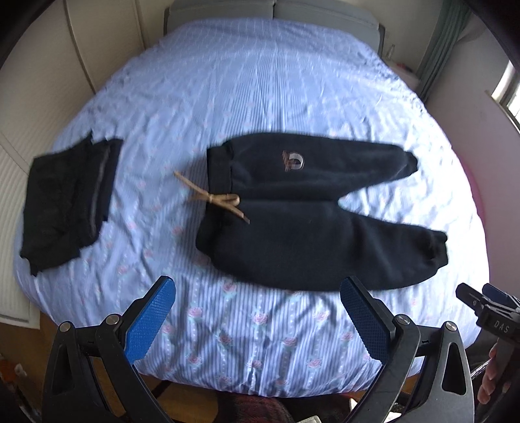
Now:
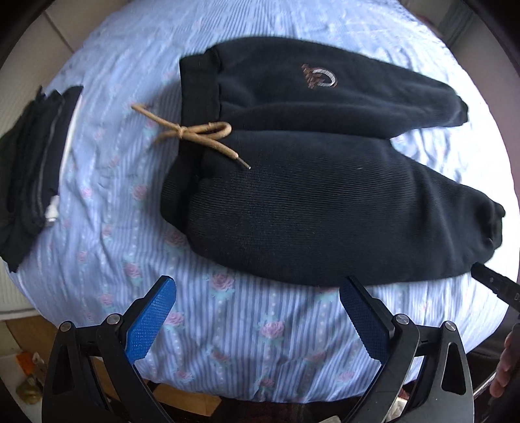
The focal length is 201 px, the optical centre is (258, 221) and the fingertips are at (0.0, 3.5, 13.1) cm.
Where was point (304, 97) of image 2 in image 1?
[281, 177]
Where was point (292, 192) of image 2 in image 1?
[271, 235]
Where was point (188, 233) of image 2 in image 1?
[213, 256]
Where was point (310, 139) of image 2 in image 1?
[282, 205]
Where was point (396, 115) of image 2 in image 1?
[340, 184]
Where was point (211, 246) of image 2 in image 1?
[226, 265]
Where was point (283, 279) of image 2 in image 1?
[266, 283]
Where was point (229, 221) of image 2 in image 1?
[238, 250]
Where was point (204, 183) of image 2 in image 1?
[224, 228]
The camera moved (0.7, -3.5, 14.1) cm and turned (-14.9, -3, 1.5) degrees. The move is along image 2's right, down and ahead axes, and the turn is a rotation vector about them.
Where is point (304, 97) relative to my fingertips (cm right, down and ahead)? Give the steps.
Match in image 1: (281, 177)
Lens distortion: too large to triangulate
Estimated depth: about 18.7 cm
Right of the camera: about 5.0 cm
Down from the camera: about -13.7 cm
From the fingertips = (right, down, depth) - fingertips = (5.0, -13.7, 18.7) - (0.0, 3.5, 13.1) = (5.0, -17.2, 5.6) cm
Between the fingers? no
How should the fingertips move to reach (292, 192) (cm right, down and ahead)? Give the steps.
Match in image 1: (271, 235)
Lens distortion: too large to triangulate
Estimated depth: about 16.1 cm
Right of the camera = (x - centre x) * depth / focal length = (292 - 258) * 16.1 / 201 = 2.7 cm
Down from the camera = (y - centre y) * depth / focal length = (192 - 221) * 16.1 / 201 = -2.3 cm
From the fingertips = (right, down, depth) - fingertips = (2.7, -2.3, 16.1) - (0.0, 3.5, 13.1) = (2.7, -5.8, 3.0) cm
Between the fingers? no
